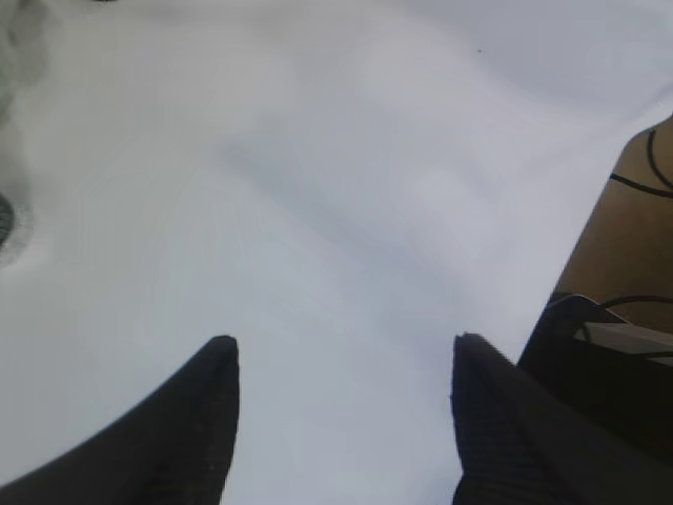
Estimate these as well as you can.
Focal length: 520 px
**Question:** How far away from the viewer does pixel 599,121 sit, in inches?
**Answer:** ~17.1 in

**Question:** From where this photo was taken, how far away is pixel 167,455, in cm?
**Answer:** ~7.6 cm

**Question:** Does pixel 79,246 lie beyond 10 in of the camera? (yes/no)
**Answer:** Yes

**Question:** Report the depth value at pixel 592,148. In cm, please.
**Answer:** ~42.7 cm

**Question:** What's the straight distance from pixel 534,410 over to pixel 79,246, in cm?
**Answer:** ~40.8 cm

